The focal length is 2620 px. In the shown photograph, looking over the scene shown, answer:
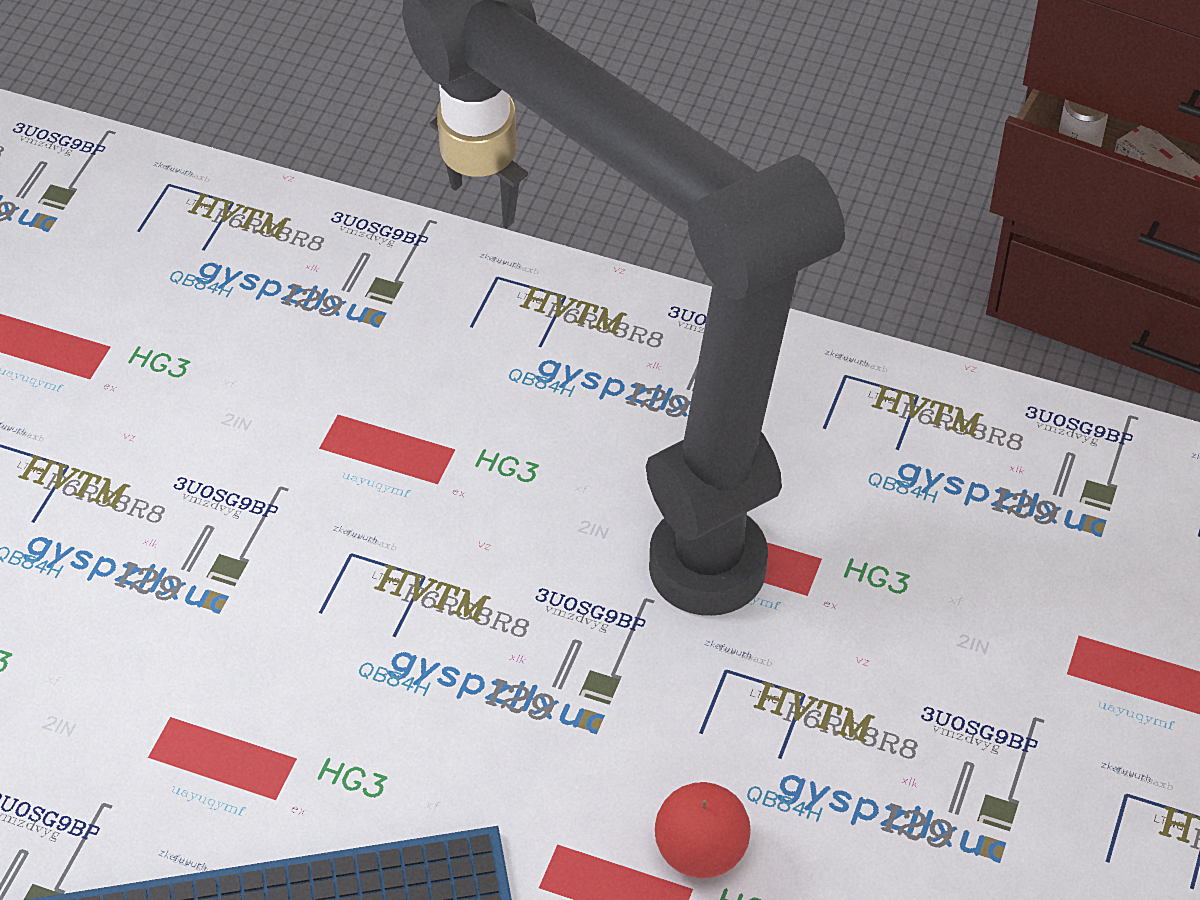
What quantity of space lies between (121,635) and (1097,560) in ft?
2.891

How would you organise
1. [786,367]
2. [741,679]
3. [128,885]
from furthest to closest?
[786,367], [741,679], [128,885]

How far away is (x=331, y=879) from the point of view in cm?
215.6

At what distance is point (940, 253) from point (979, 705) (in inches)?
55.80

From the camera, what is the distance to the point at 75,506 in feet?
7.913

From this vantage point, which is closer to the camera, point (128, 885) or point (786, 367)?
point (128, 885)

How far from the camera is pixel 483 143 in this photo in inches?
91.97

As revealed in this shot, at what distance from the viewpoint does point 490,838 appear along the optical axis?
7.166ft

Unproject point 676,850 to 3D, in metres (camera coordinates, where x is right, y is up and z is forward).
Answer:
(0.062, -0.327, 2.135)

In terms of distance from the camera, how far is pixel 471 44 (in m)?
2.195

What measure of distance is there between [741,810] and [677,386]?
505 mm

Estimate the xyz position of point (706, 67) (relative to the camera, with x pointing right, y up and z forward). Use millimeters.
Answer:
(156, 559, 3829)

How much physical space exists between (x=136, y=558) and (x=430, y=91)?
155.8 centimetres

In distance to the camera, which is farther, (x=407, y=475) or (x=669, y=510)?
(x=407, y=475)

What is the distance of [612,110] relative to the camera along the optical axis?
205.9cm

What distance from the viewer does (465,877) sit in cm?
216.2

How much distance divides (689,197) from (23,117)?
1.010m

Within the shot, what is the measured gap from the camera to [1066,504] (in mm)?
2419

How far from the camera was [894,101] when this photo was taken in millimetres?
3788

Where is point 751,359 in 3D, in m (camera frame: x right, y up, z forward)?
(0.119, 0.071, 2.054)

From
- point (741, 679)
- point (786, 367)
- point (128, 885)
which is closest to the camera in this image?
point (128, 885)

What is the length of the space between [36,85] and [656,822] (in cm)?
203.4
